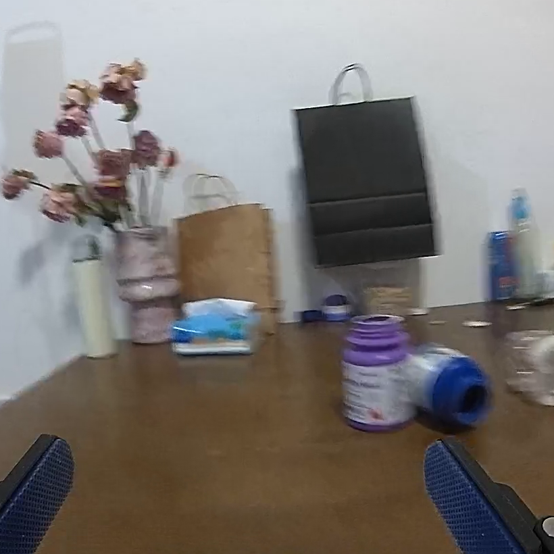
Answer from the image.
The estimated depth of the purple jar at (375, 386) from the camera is 0.353 metres.
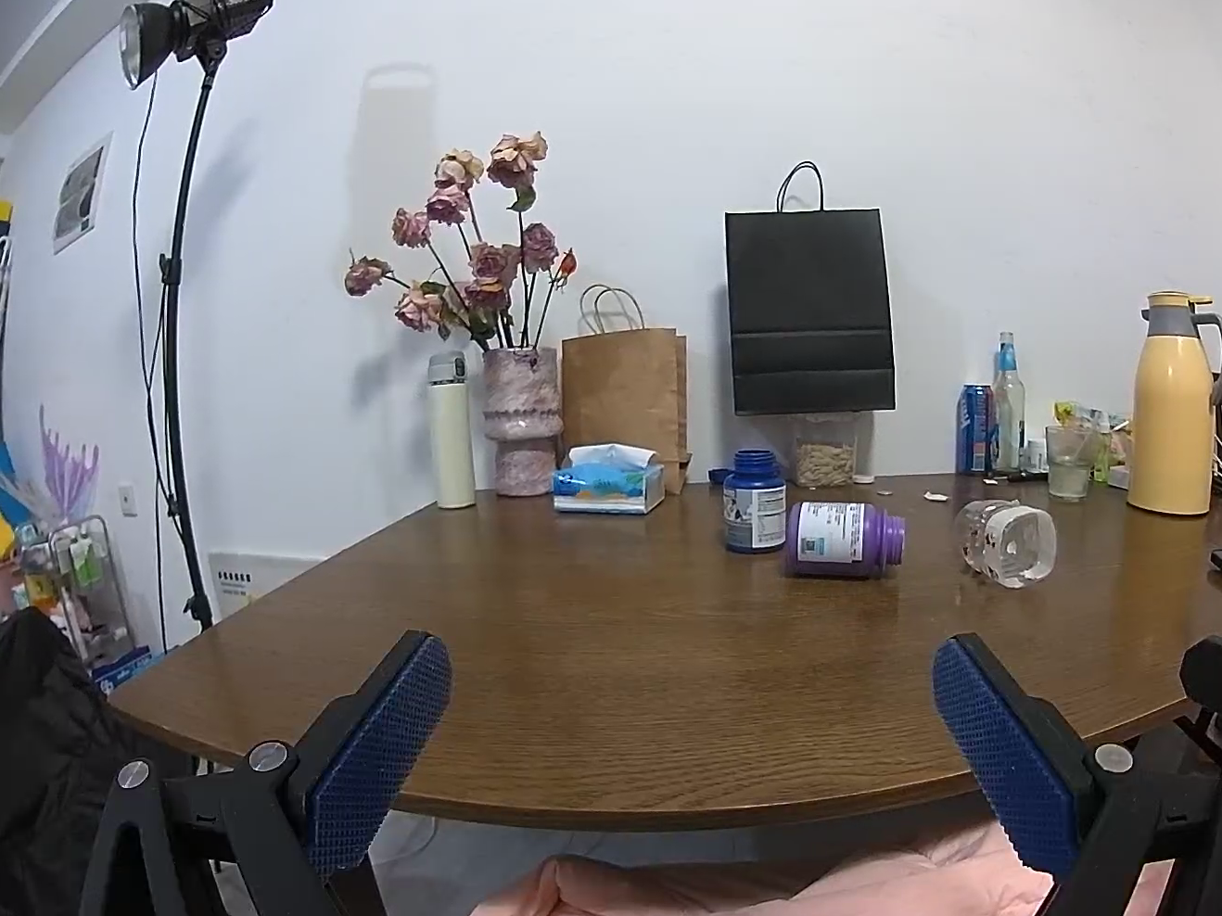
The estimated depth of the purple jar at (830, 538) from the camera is 0.461 metres.
